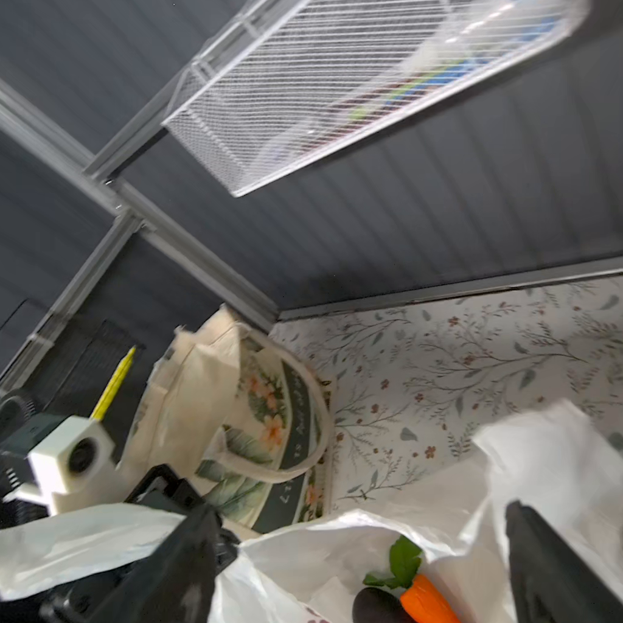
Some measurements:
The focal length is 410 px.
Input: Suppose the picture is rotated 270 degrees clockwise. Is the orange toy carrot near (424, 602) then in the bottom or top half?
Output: top
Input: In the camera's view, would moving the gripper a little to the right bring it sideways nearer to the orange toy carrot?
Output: yes
